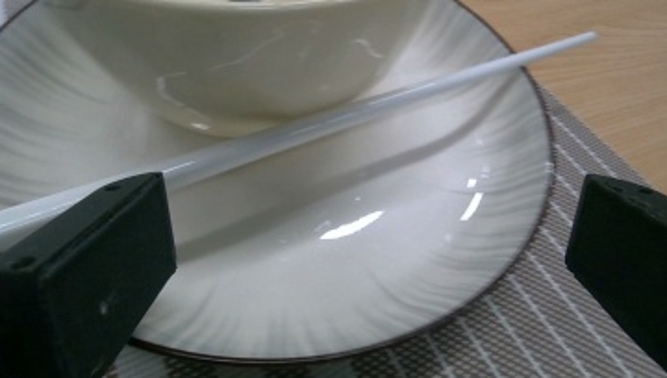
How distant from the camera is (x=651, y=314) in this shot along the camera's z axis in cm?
6.8

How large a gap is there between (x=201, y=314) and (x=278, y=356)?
30 mm

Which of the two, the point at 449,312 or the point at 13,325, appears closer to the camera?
the point at 13,325

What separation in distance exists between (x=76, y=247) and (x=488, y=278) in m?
0.087

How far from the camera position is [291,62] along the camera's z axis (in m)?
0.093

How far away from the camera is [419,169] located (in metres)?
0.148

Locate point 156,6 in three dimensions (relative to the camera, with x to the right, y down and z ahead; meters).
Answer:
(-0.034, -0.035, 0.078)

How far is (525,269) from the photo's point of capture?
0.137 m

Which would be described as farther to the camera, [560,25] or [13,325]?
[560,25]

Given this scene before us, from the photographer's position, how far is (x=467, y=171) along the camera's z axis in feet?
0.478

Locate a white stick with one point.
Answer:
(360, 112)

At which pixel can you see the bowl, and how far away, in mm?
(232, 49), 87 mm

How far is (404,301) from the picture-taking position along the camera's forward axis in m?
0.107

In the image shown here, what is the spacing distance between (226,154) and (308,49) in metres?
0.039

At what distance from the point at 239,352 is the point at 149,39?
69 millimetres

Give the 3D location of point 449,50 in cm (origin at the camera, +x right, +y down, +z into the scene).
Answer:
(5.0, -6.0, 17.3)

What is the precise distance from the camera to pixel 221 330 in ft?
0.313

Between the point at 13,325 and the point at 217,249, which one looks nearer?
the point at 13,325

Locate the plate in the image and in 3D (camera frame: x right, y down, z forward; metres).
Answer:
(341, 277), at (0.003, 0.026, 0.121)

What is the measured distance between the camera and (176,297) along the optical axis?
0.108m
